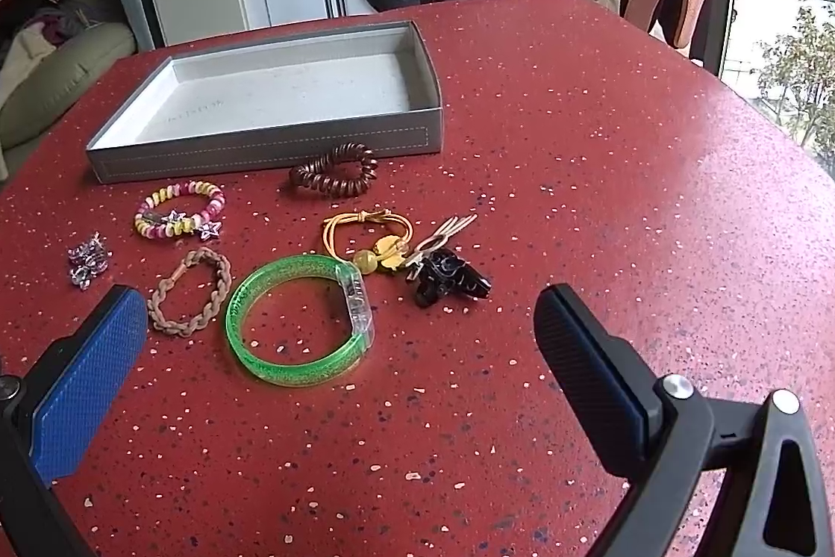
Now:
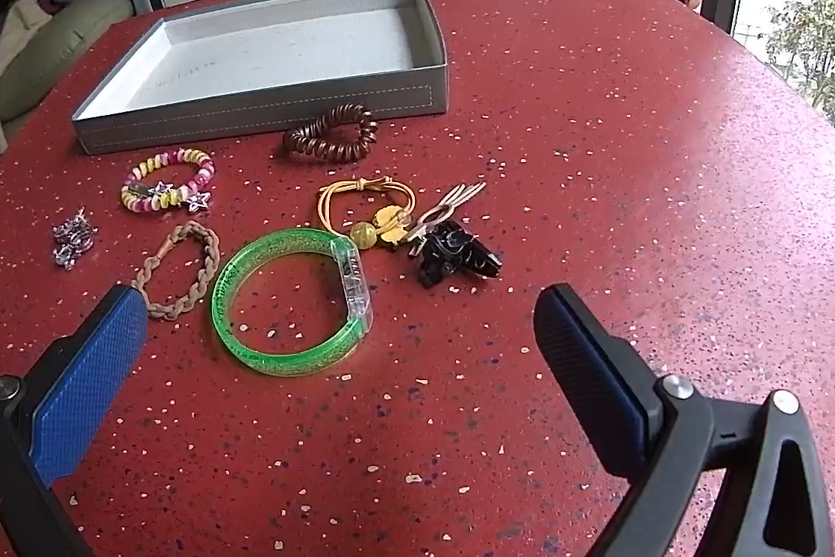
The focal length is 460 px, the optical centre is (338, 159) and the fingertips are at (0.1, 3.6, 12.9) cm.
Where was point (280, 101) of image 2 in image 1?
[287, 139]
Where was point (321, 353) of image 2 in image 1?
[327, 364]
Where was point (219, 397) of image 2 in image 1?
[231, 406]
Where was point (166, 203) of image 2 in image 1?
[180, 230]
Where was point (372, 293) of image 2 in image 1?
[373, 312]
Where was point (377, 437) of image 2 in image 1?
[379, 440]
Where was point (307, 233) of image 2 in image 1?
[313, 259]
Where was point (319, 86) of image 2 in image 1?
[322, 126]
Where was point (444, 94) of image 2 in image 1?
[439, 135]
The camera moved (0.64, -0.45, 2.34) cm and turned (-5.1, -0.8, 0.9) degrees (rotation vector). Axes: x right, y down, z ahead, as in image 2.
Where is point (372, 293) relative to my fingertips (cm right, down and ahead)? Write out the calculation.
In image 1: (373, 312)
Lens distortion: too large to triangulate
Depth: about 20.7 cm
Right of the camera: about 1.6 cm
Down from the camera: about 6.2 cm
From the fingertips = (right, down, depth) - fingertips = (1.6, 6.2, 20.7) - (0.1, 3.6, 12.9) = (1.5, 2.6, 7.8) cm
Between the fingers? no
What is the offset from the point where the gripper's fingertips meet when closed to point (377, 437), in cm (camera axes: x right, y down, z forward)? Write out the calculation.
In image 1: (379, 440)
Lens distortion: large, but it mostly cancels out here
Corrected for the turn = (379, 440) rotated by (5.1, 0.8, -0.9) degrees = (387, 386)
Shift in y = 386 - 437 = -51 px
Pixels from centre = 386 - 159 = 227 px
Depth = (focal length * move down - pixels from centre * move ahead) / shift = (460 * (-0.45) - 227 * 2.34) / (-51) = (-207 - 531.18) / (-51) = -738.18 / (-51) = 14.5 cm
Right of the camera: about 1.4 cm
Down from the camera: about 10.1 cm
From the fingertips = (right, down, depth) - fingertips = (1.4, 10.1, 14.5) - (0.1, 3.6, 12.9) = (1.3, 6.5, 1.6) cm
Between the fingers? no
